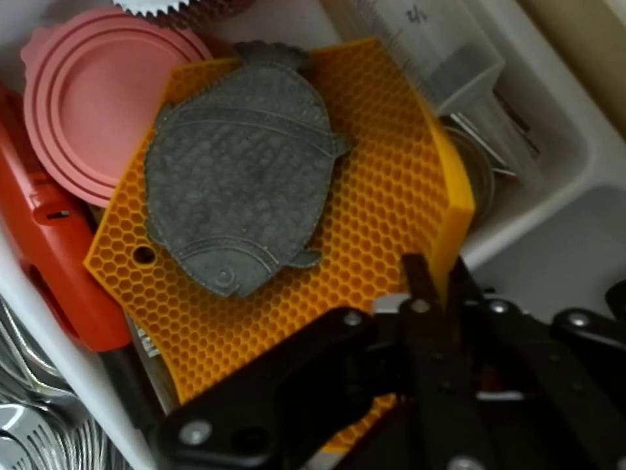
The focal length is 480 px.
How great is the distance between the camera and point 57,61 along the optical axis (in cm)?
22.7

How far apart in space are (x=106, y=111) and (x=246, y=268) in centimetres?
10.4

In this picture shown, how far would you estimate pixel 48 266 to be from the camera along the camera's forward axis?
0.729 ft

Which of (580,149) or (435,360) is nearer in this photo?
(435,360)

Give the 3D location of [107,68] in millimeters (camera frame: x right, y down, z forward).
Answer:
(-95, -77, 229)

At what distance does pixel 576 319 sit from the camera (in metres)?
0.12

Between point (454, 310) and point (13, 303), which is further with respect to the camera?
point (13, 303)

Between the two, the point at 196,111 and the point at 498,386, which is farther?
the point at 196,111

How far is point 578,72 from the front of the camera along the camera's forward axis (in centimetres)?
17.0

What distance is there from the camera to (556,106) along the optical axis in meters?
0.17

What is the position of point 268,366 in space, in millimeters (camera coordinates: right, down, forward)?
(-9, 28, 102)

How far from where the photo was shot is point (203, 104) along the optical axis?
0.694 ft

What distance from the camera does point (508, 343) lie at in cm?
10.2

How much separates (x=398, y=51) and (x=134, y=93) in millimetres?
126

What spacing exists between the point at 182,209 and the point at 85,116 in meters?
0.07

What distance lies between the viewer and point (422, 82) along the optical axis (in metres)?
0.18

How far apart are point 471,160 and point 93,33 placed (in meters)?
0.18

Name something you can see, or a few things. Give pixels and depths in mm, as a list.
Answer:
- white divider (30, 307): 237 mm
